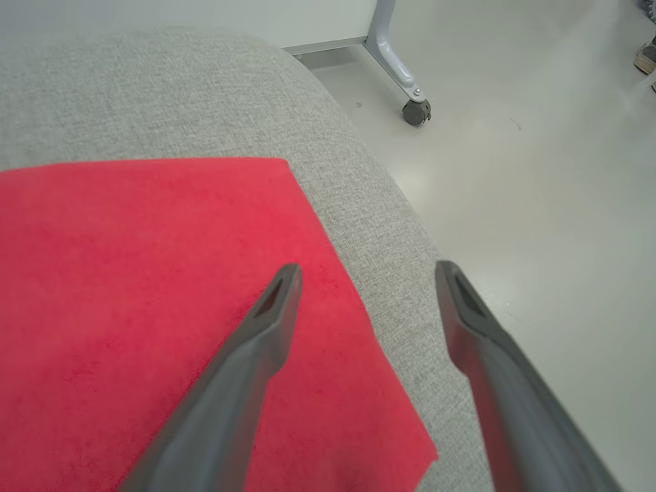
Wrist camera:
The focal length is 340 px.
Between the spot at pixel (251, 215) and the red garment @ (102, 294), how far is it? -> Approx. 6.3 centimeters
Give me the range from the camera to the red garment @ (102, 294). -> Approx. 12.4 centimeters
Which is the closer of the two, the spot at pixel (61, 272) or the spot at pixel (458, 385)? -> The spot at pixel (61, 272)
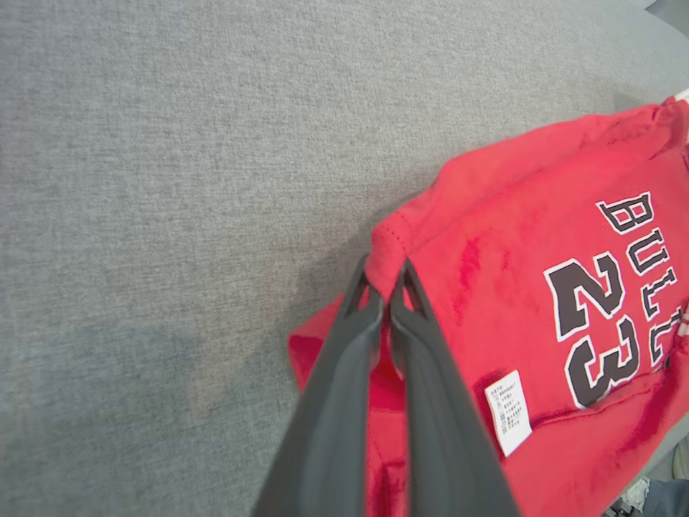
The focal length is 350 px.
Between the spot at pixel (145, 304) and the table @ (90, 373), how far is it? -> Approx. 2.5 centimeters
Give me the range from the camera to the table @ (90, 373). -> Approx. 11.2 centimeters
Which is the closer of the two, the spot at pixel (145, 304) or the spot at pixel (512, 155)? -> The spot at pixel (145, 304)
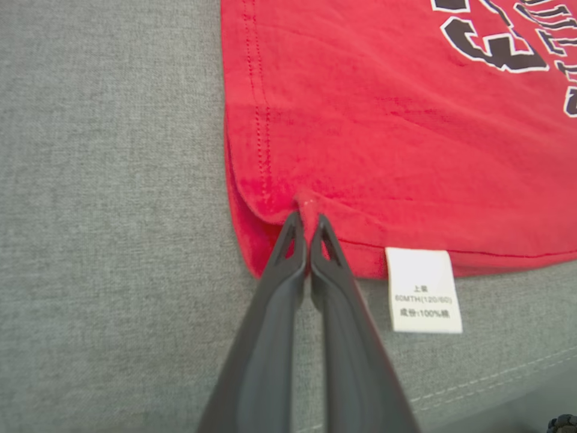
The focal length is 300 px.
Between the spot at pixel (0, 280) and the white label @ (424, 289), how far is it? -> Approx. 15.1 centimeters
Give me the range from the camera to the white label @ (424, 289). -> Approx. 11.5 centimeters
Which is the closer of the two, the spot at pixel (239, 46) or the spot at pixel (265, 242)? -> The spot at pixel (265, 242)
